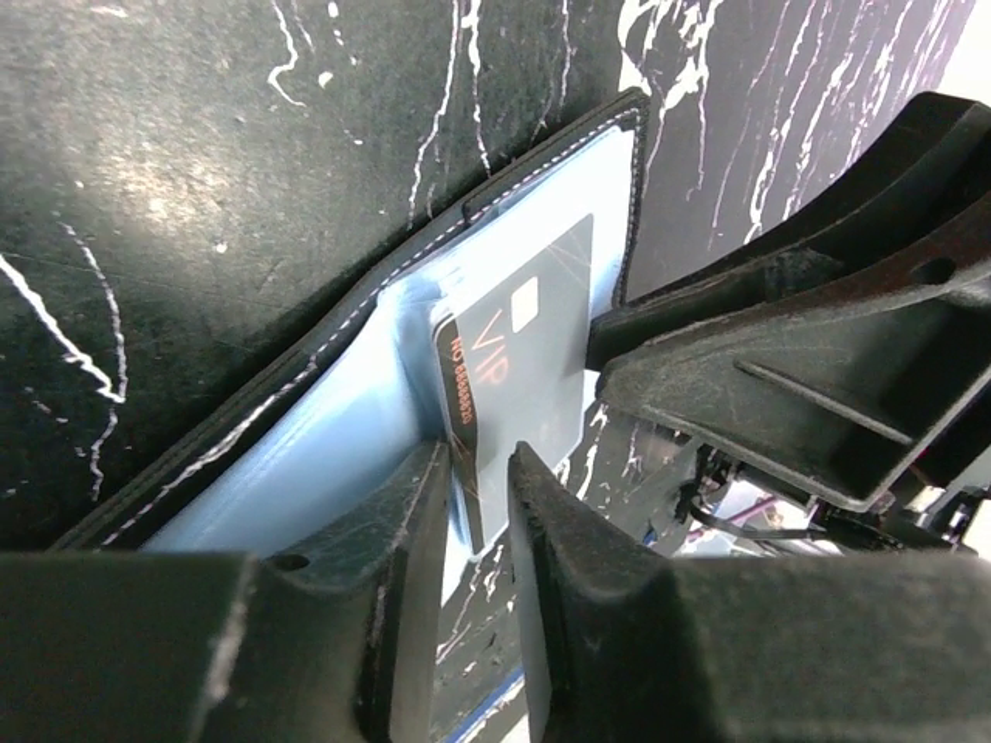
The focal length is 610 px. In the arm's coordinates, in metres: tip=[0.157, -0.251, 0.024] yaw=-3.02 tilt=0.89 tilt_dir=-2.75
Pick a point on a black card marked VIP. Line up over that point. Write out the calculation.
Black card marked VIP: at (534, 349)
Spot straight below the gripper: (477, 452)
Error right in the picture ≈ 0.020 m
Error up in the picture ≈ 0.022 m
Picture right, in the arm's axes = (cos(yaw), sin(yaw)) = (cos(-3.02), sin(-3.02)) = (-0.993, -0.121)
Picture up, in the arm's axes = (-sin(yaw), cos(yaw)) = (0.121, -0.993)
Move = error right × picture right + error up × picture up = 0.020 × (-0.993, -0.121) + 0.022 × (0.121, -0.993) = (-0.017, -0.024) m
New position = tip + move = (0.157, -0.251) + (-0.017, -0.024) = (0.140, -0.275) m
Length of the move = √((-0.017)² + (-0.024)²) = 0.029 m
Lined up before moving (within 0.02 m)? 0.029 ≥ 0.02, so no
